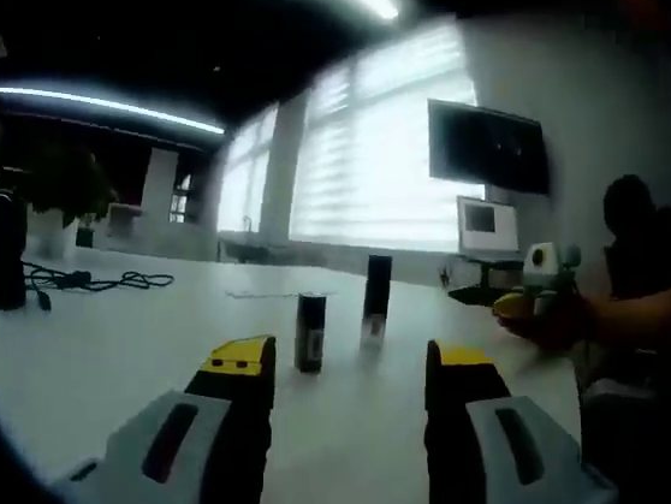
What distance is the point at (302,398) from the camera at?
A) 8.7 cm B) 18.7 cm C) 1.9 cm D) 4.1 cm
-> B)
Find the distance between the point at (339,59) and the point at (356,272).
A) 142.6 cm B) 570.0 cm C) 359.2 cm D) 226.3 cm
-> D)
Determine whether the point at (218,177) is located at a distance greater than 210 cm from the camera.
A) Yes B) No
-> A)
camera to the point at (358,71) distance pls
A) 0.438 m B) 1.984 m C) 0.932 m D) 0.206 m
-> B)
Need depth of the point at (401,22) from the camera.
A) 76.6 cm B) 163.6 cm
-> B)
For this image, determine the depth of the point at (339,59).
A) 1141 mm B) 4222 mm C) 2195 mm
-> C)
